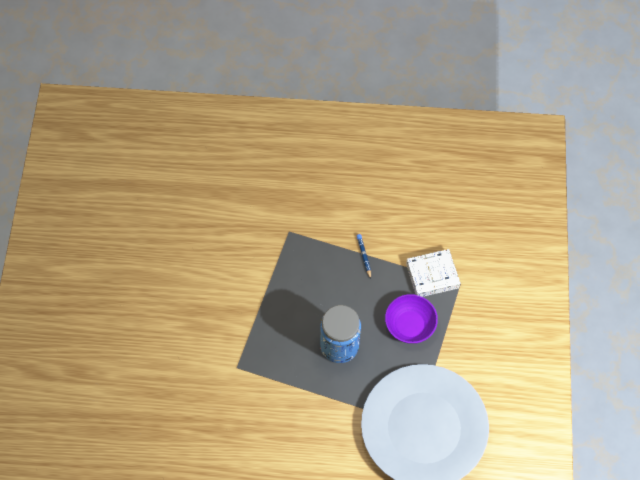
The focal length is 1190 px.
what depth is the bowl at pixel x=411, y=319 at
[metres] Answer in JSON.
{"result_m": 2.44}

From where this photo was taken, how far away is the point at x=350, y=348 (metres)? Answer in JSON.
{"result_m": 2.33}

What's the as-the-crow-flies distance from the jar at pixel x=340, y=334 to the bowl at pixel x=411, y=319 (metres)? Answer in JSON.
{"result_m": 0.21}

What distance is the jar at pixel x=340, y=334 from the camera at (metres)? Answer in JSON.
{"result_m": 2.28}

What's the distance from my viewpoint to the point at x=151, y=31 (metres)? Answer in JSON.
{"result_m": 3.47}

